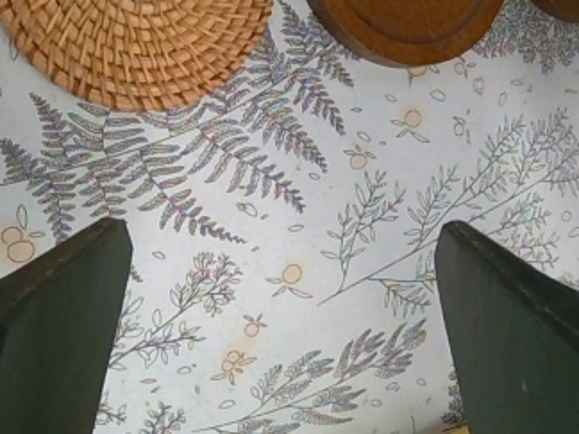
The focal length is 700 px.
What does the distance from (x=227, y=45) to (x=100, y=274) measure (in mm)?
153

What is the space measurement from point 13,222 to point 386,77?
16.3 cm

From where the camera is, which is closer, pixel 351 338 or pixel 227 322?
pixel 227 322

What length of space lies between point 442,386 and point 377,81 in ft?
0.475

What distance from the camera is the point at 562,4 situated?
326 millimetres

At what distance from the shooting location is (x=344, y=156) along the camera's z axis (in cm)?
29.6

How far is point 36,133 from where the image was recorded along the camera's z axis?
0.242 m

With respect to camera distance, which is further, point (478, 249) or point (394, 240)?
point (394, 240)

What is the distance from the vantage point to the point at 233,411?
11.25 inches

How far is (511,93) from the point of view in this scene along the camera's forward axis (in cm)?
33.2

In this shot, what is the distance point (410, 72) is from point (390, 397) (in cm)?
14.5

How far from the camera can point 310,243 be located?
29.3 cm

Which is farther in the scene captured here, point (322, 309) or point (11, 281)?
point (322, 309)

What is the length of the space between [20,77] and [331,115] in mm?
123

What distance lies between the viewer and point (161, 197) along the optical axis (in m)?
0.264

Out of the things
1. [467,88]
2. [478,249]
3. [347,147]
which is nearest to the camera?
[478,249]

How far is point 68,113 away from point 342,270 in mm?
130

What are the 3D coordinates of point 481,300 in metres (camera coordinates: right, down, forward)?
(0.032, 0.014, 0.117)

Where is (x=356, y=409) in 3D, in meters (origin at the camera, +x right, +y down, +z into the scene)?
(0.029, 0.083, 0.312)

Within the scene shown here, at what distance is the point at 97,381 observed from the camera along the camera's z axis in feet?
0.428

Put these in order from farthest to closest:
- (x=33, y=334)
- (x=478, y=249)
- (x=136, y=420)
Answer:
1. (x=136, y=420)
2. (x=478, y=249)
3. (x=33, y=334)

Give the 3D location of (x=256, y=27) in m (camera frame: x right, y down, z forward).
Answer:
(-0.013, -0.074, 0.267)

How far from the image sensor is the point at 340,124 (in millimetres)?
294
